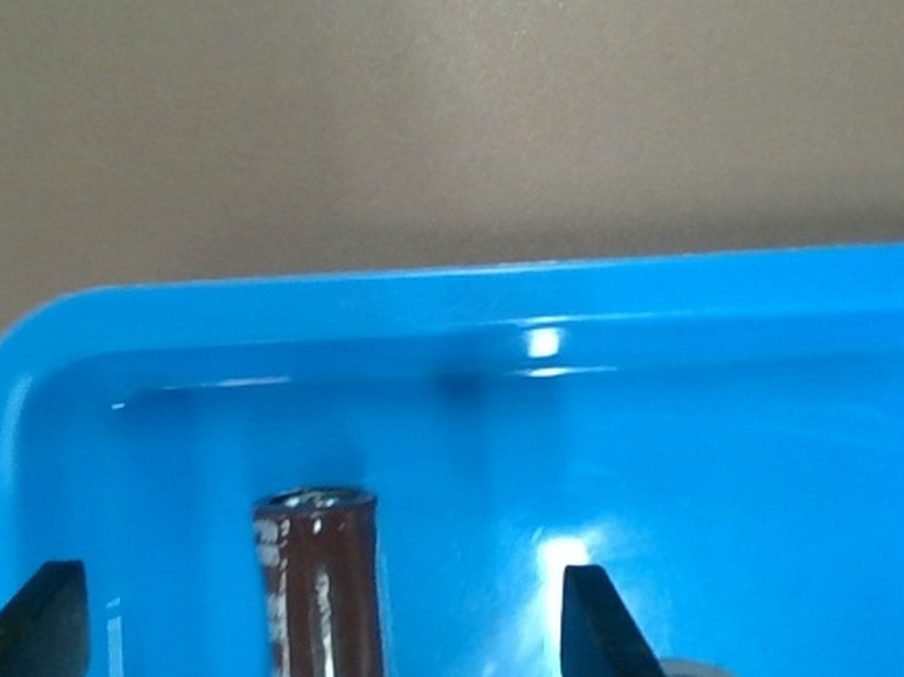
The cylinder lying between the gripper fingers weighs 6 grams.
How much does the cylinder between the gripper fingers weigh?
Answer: It weighs 6 grams.
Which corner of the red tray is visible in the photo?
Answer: The tray is blue, not red, and its rounded corner is on the left side of the photo.
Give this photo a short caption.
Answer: A brown cylinder in a glossy blue tray.
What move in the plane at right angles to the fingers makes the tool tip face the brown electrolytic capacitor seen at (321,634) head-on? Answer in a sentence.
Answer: To center the brown electrolytic capacitor seen at (321,634) on the tool axis, the gripper moves 0.001 m to the left and 0.012 m down.
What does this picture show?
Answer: A shiny dark brown cylinder lies in a blue tray on a brownish-grey surface, with two dark gripper fingertips at the bottom of the view.
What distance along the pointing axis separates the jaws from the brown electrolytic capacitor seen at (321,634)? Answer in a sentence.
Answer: In the pointing direction, the distance still to close between the jaws and the brown electrolytic capacitor seen at (321,634) is 0.012 m.
